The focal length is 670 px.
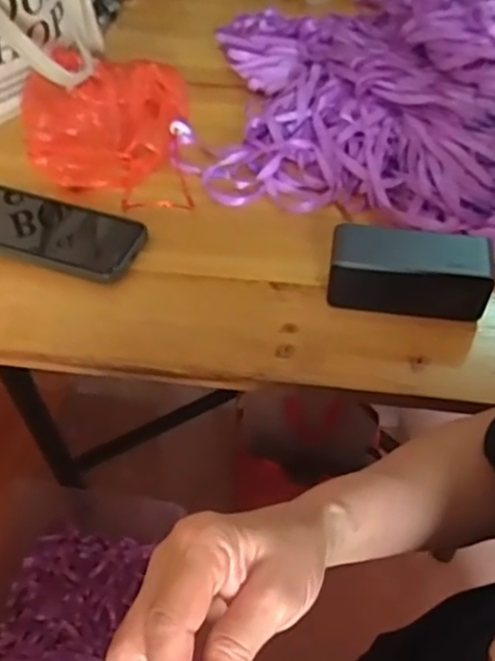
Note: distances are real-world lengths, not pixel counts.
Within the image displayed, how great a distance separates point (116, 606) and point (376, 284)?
789 mm

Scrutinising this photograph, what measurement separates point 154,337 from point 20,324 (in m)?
0.113

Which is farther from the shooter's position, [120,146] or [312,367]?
[120,146]

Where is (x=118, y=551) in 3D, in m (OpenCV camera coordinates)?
(-0.226, 0.389, 1.151)

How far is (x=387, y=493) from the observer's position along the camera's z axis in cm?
37.3

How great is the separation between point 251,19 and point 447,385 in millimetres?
541

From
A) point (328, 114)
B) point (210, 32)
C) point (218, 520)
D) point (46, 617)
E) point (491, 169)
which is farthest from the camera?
point (46, 617)

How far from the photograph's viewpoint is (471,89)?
68.3cm

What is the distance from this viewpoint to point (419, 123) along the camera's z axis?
0.662 metres

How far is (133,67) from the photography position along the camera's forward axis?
752 millimetres

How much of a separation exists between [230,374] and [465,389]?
18.7cm

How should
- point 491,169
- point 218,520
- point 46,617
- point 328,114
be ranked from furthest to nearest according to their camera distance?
point 46,617 → point 328,114 → point 491,169 → point 218,520

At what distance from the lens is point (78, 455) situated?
3.800ft

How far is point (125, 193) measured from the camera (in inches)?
26.06

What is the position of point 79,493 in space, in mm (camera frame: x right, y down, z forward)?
(-286, 280, 1133)

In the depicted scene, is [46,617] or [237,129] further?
[46,617]

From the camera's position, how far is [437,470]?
15.70 inches

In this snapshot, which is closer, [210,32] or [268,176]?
[268,176]

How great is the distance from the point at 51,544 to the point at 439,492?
96.5cm

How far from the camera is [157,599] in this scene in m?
0.281

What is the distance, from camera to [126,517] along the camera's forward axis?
1.144 m

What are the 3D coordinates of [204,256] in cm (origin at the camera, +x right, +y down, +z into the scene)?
(-3.8, -6.5, 61.1)

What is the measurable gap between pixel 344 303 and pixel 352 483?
217 millimetres
